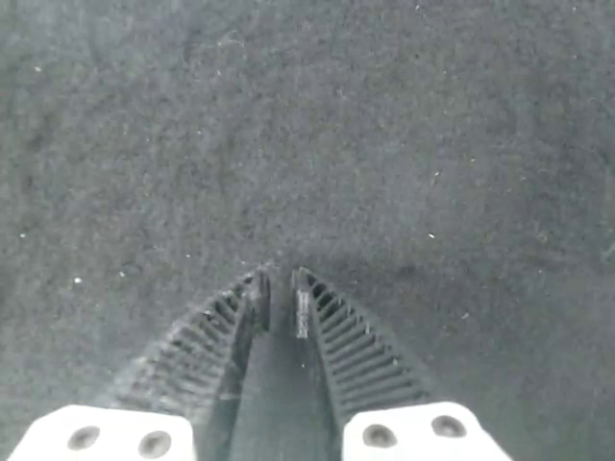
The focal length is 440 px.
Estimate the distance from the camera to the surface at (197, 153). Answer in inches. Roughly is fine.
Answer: 6 inches
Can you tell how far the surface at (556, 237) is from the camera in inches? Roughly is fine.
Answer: 6 inches
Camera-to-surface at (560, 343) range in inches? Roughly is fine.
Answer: 6 inches
